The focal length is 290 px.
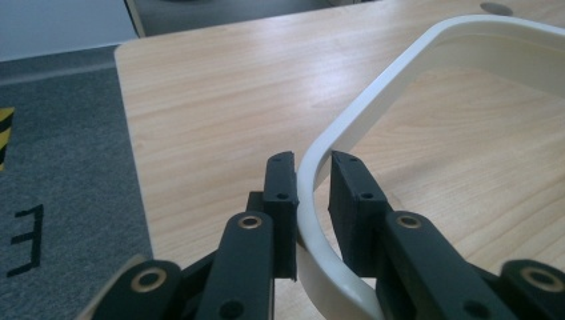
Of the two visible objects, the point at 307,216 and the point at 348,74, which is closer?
the point at 307,216

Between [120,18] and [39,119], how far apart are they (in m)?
0.507

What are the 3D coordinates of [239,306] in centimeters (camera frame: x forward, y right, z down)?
(4.6, -0.7, 2.3)

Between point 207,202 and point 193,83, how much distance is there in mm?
139

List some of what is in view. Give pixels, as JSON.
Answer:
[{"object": "ring", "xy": [369, 100]}]

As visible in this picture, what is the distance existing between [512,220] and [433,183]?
5.8 centimetres

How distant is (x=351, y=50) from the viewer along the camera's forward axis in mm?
346

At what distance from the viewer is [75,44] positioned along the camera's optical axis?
118.8cm

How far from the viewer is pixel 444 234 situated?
0.200 meters

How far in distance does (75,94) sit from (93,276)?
0.768 m

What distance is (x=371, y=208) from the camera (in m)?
0.072

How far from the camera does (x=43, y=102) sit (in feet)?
3.590

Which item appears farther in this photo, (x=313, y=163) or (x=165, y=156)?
(x=165, y=156)

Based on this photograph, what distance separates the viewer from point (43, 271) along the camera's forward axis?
729 millimetres

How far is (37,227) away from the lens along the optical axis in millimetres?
795

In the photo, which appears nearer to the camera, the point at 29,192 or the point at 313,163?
the point at 313,163

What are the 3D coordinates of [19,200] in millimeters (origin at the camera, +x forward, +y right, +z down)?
(841, -773, 119)

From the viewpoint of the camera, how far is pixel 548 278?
5.2 centimetres
